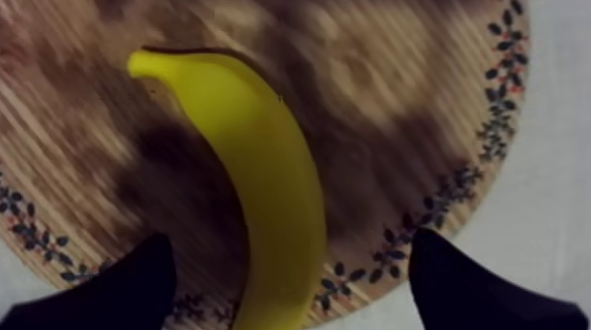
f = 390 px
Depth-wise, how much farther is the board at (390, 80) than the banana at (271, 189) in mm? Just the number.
25
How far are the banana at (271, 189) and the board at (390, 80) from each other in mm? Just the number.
72
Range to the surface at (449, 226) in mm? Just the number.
177
